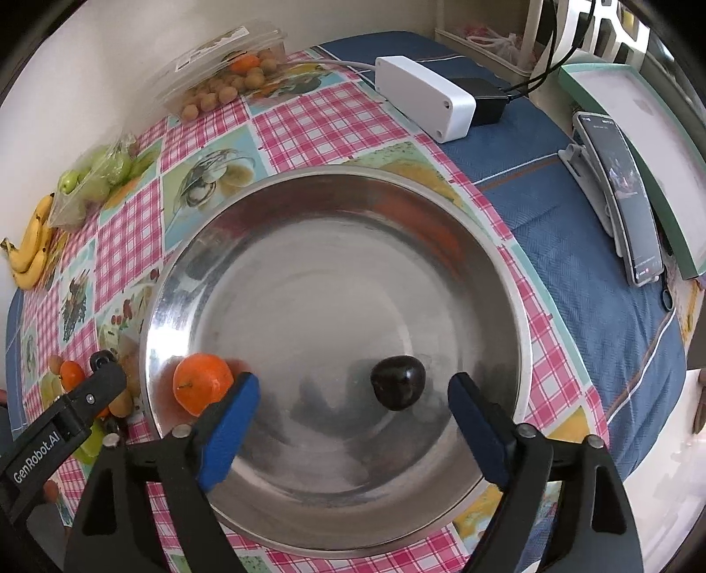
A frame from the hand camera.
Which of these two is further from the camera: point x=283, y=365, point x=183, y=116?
Point x=183, y=116.

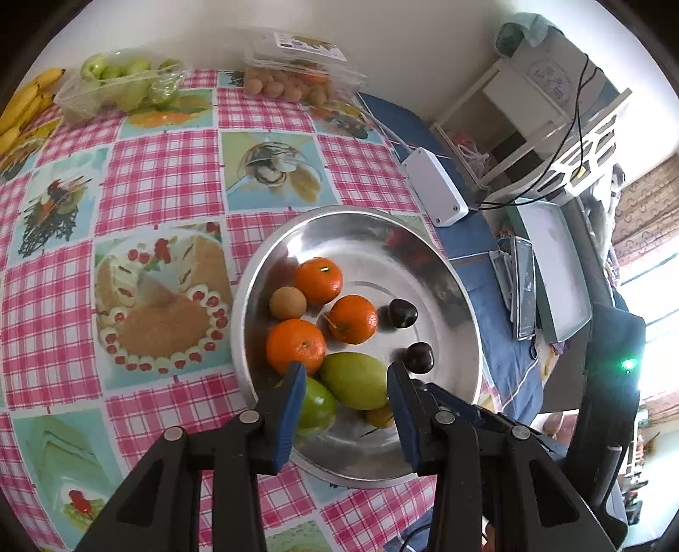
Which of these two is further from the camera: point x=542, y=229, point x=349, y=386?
Point x=542, y=229.

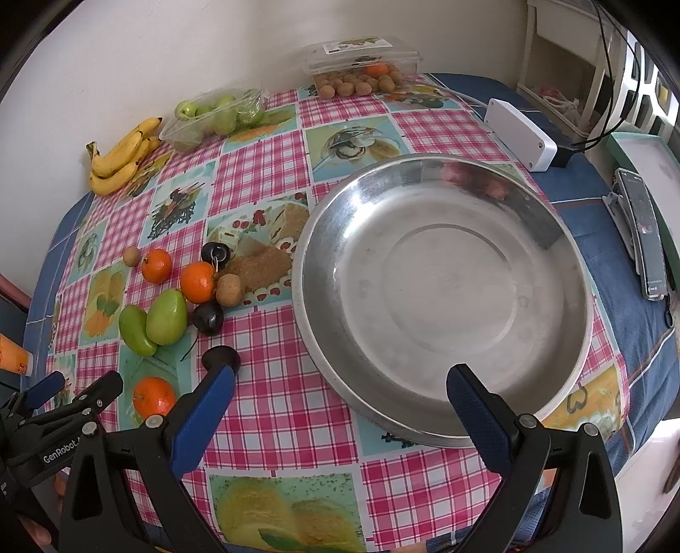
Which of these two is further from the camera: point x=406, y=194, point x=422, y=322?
Point x=406, y=194.

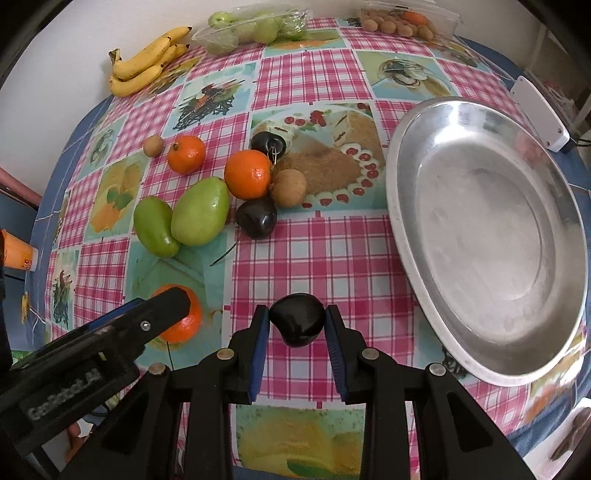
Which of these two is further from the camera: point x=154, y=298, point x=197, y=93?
Point x=197, y=93.

